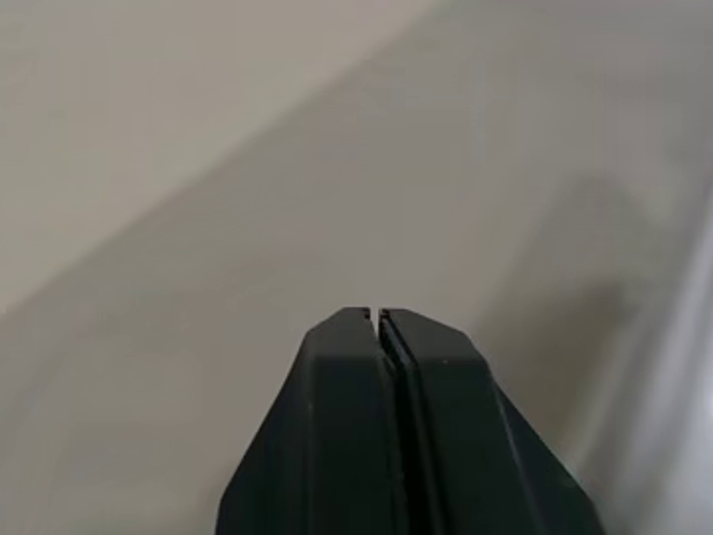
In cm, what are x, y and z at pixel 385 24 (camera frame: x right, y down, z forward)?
(1.3, -11.9, 38.7)

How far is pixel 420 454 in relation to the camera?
0.07 meters

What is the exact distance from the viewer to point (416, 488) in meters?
0.07

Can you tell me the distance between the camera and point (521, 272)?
224mm

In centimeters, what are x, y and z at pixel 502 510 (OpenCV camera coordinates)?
(1.1, 1.9, 6.1)

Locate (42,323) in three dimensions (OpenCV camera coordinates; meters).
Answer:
(-0.094, 0.017, 0.229)

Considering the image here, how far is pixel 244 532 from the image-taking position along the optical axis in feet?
0.21

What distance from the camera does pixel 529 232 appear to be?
239mm

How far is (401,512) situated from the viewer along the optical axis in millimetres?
63

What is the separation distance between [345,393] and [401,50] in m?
0.31

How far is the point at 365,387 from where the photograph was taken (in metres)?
0.07

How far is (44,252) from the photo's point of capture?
258mm

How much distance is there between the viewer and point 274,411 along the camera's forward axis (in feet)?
0.24
